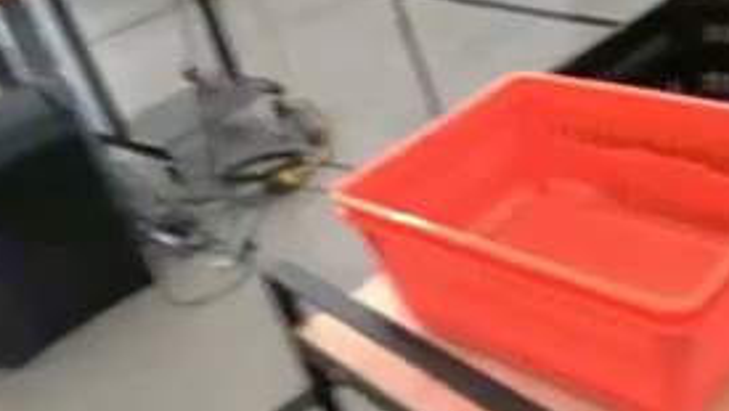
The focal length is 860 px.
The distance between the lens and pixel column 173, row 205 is 320.7 centimeters.
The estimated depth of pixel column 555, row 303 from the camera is 25.2 centimeters.
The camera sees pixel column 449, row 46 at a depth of 379.0 centimeters.
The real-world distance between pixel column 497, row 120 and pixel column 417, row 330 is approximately 9.3 centimeters.
